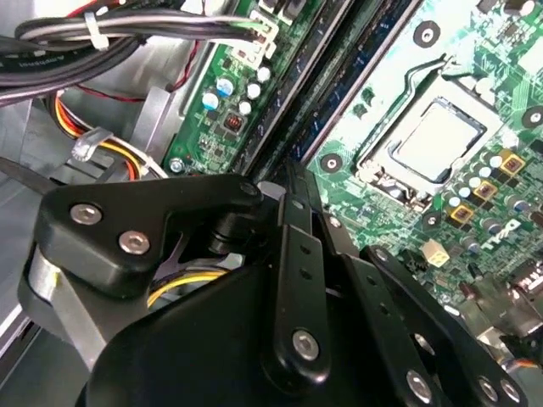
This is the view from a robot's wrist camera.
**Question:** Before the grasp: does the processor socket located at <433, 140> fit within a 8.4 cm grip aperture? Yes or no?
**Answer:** yes

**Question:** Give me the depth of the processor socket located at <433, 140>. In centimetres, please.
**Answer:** 17.3 cm

